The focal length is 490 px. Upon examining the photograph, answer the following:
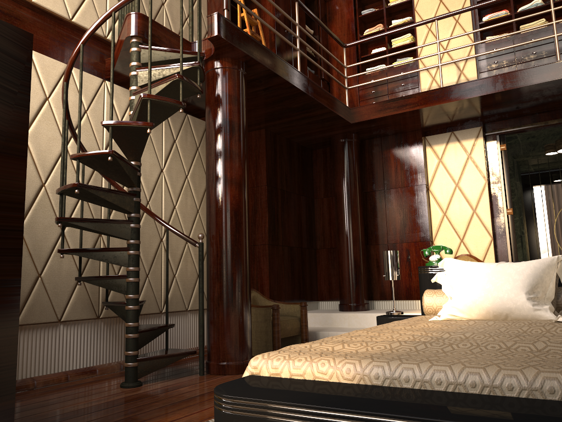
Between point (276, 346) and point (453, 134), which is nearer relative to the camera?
point (276, 346)

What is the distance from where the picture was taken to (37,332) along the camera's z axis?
120 inches

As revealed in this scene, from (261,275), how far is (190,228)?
0.99 meters

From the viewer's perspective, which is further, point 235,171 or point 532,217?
point 532,217

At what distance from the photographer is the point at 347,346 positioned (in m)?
1.42

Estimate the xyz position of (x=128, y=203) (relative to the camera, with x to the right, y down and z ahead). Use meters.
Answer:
(-0.94, -0.05, 3.01)

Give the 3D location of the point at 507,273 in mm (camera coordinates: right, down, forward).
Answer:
(998, 274, 2140)

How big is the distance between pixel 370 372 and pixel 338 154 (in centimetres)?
434

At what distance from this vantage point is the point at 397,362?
1.17 metres

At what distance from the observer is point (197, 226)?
441cm

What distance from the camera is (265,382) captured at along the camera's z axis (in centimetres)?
123

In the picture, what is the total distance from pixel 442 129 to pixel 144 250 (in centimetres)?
342

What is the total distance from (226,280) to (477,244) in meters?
2.91

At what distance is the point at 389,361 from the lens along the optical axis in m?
1.19

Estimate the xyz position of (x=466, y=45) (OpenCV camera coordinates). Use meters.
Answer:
(1.74, -1.55, 4.55)

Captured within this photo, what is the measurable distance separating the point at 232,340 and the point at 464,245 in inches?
114

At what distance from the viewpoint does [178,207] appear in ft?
13.8

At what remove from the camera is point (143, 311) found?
376cm

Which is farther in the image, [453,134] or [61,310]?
[453,134]

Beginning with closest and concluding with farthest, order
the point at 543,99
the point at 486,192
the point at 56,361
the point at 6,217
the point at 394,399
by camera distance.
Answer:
the point at 394,399
the point at 6,217
the point at 56,361
the point at 543,99
the point at 486,192

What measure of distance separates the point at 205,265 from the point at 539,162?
474cm

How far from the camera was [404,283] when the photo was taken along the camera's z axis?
5217mm

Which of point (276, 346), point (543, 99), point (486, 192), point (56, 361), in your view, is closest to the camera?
point (56, 361)
